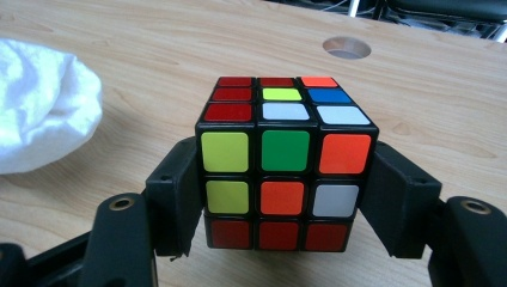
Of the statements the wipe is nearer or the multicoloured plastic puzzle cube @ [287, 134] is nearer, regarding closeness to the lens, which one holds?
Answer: the multicoloured plastic puzzle cube is nearer
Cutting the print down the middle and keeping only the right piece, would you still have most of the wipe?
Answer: no
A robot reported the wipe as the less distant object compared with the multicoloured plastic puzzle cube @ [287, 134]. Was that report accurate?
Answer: no
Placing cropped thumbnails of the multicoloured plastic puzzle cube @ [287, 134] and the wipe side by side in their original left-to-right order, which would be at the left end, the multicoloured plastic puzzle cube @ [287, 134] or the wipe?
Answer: the wipe
